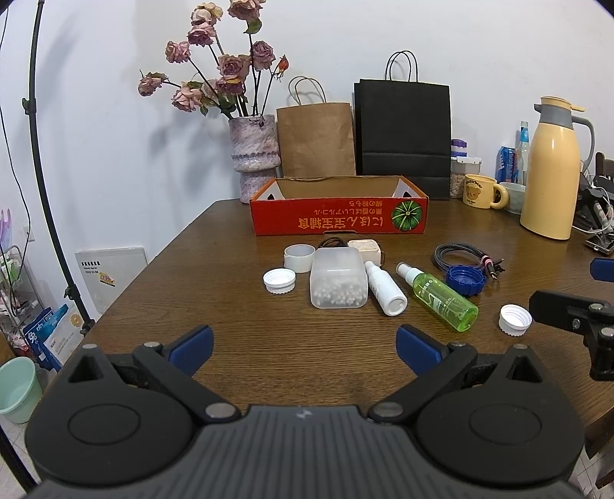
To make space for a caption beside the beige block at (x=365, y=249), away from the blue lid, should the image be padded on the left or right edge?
Left.
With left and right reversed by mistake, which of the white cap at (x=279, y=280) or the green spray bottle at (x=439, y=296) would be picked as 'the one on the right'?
The white cap.
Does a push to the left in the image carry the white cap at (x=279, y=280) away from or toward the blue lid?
Away from.
